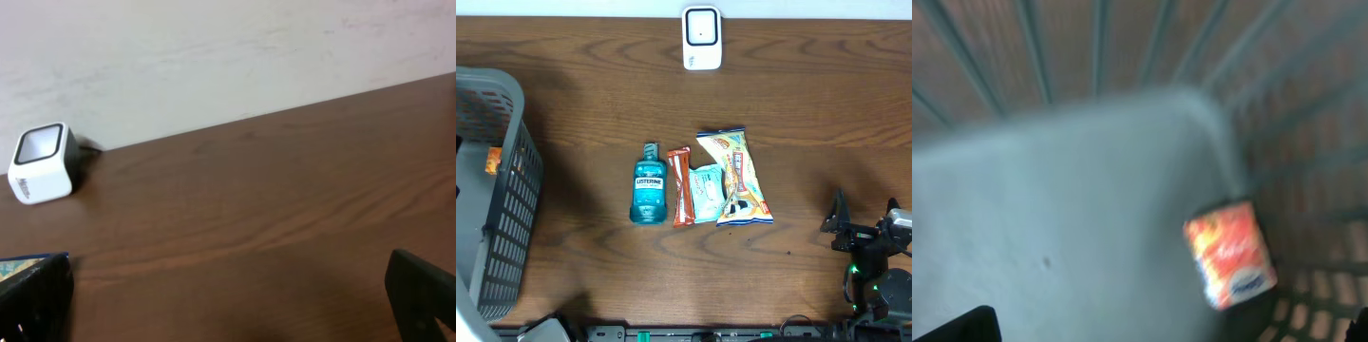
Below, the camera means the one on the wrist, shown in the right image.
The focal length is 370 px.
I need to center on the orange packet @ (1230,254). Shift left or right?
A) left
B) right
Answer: B)
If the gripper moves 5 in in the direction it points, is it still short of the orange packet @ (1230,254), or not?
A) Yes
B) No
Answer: A)
